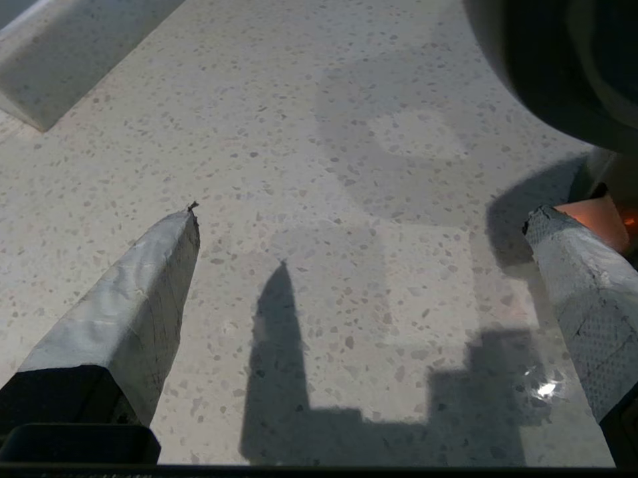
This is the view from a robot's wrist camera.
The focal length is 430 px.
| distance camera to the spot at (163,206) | 20.7 centimetres |
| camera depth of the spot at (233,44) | 25.8 centimetres |
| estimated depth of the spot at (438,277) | 16.8 centimetres |
